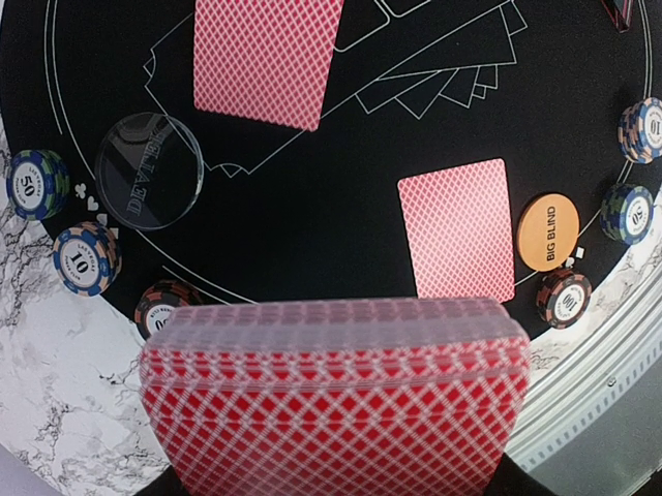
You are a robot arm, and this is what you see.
- How far into the scene is the orange disc at (548, 233), counting from the camera? (in cm)
- 18.5 centimetres
- Depth reading at the single card at (267, 57)? (in cm)
- 14.4 centimetres
- Would you say the marble-patterned table at (52, 393) or point (409, 172) is farther from the camera?
- the marble-patterned table at (52, 393)
- Looking at this photo, what's the depth of the round black mat at (311, 217)? (in cm)
- 17.5 centimetres
- I want to know how far the round black mat at (311, 217) is from point (409, 172). (in cm)
- 5.5 centimetres
- Estimate the distance that separates the orange disc at (548, 233) and the single card at (267, 57). (in cm)
- 18.4 centimetres
- Please determine whether point (298, 441) is closer to the camera than point (551, 137).
- yes
